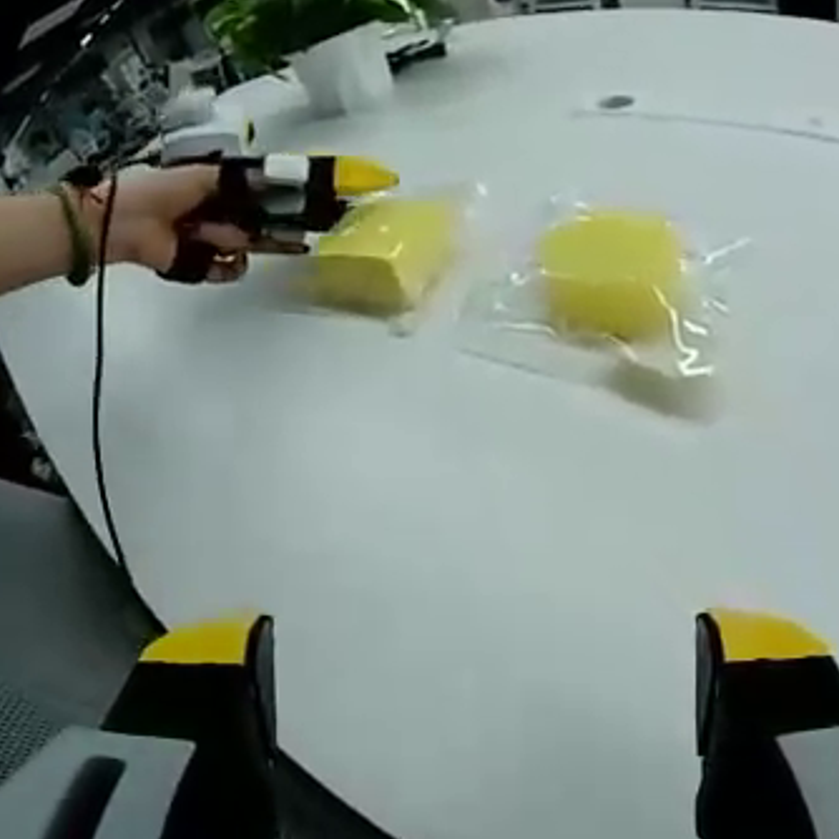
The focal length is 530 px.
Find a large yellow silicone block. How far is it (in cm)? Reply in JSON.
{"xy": [611, 265], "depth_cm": 26.7}
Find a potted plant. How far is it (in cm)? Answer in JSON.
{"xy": [310, 8], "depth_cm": 57.8}
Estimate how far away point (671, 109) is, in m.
0.47
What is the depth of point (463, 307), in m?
0.33
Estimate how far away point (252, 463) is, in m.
0.30
